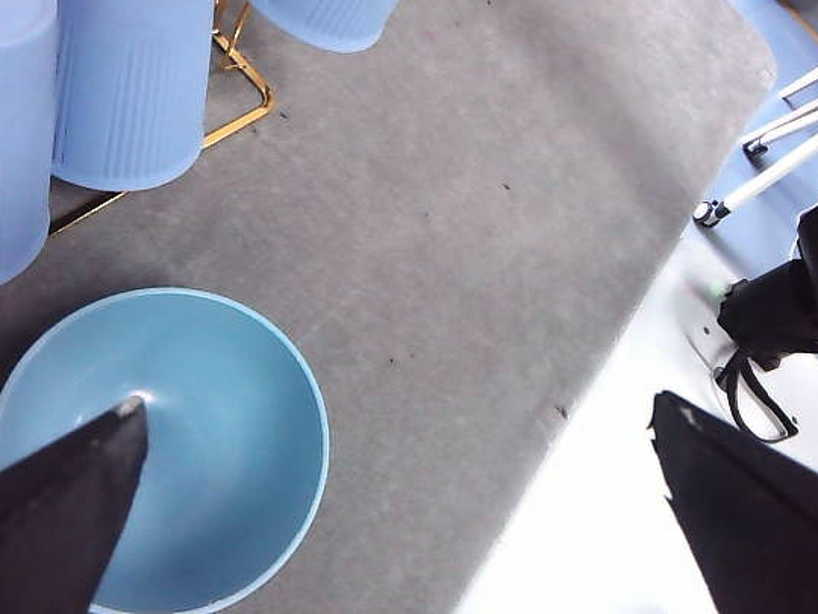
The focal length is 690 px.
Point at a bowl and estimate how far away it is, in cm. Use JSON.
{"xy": [232, 478], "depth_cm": 29.9}
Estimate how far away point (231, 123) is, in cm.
40.4
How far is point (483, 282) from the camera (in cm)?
44.2
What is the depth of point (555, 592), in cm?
36.6
